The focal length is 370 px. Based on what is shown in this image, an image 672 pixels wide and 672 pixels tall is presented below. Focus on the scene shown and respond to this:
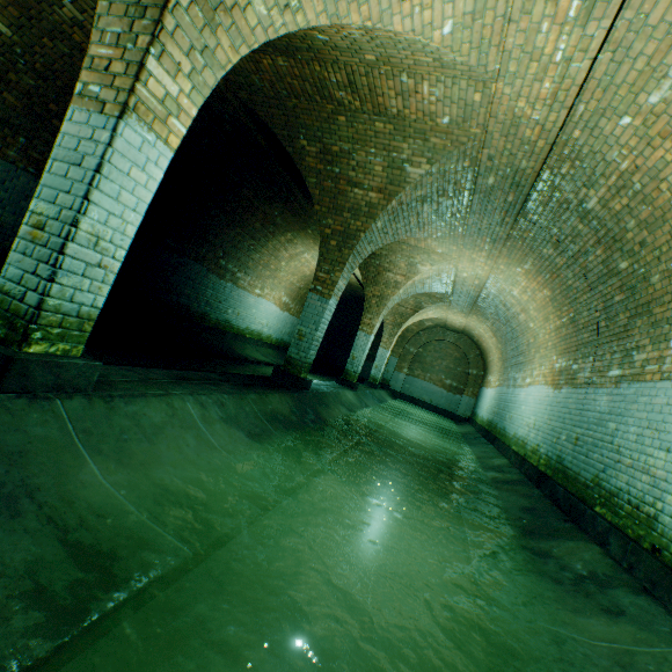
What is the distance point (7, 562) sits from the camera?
1.49 metres

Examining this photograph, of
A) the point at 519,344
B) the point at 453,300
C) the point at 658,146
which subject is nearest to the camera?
the point at 658,146

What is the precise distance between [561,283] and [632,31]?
478 cm

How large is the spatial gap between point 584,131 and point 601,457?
4024 millimetres

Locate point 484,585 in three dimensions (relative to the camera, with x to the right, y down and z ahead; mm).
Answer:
(1143, 1912, 2925)

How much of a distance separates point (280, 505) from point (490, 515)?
10.1ft

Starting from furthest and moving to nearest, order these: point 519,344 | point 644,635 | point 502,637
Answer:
point 519,344 → point 644,635 → point 502,637

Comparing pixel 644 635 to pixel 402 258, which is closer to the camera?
pixel 644 635

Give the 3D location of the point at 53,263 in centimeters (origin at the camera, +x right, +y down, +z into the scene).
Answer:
(-175, -45, 227)

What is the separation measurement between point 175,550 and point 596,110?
543 centimetres

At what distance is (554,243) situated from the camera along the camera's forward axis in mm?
6563

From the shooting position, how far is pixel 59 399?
239 centimetres

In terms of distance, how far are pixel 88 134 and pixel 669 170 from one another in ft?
17.1

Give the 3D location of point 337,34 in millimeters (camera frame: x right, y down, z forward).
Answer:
(19, -3283, 3912)

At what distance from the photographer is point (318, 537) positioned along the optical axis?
295cm

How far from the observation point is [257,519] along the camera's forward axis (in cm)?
283

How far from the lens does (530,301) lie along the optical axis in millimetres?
9278

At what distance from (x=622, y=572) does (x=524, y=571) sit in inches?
33.8

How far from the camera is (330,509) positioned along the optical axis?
11.6ft

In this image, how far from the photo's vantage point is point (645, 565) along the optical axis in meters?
3.30

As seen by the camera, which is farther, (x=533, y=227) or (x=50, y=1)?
(x=533, y=227)

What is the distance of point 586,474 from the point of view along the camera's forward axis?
5127mm
